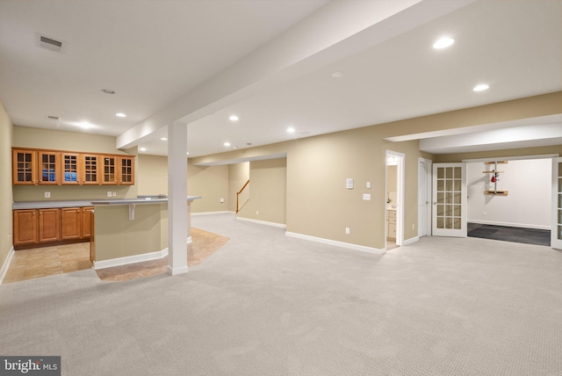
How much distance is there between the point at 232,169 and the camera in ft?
40.4

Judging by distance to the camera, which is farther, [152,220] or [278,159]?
[278,159]

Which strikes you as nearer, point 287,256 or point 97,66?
point 97,66

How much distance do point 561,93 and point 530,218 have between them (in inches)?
293

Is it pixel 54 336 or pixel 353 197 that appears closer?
pixel 54 336

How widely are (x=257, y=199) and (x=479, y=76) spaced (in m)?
7.53

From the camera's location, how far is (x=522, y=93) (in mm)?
3365

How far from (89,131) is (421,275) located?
756 centimetres

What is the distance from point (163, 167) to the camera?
10.8 metres

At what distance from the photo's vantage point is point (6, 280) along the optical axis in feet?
12.1

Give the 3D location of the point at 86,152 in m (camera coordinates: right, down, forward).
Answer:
(-4.73, -0.87, 6.37)

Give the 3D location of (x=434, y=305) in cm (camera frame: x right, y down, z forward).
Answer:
(175, 134, 300)

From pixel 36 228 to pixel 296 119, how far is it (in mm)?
5819

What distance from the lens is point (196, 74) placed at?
304 cm

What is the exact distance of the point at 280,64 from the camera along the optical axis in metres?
2.20

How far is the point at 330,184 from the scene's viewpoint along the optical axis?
6.09m

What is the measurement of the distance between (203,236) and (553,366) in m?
6.34

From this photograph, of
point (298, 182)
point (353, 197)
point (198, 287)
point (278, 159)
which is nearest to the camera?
point (198, 287)

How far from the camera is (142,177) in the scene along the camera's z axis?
10.3 meters

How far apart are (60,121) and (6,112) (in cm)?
84

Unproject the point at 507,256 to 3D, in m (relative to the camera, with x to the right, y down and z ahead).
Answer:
(4.47, 1.34, 5.15)

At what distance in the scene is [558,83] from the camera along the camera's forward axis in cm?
306

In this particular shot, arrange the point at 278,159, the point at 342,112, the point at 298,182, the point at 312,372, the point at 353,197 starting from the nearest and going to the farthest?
the point at 312,372 → the point at 342,112 → the point at 353,197 → the point at 298,182 → the point at 278,159
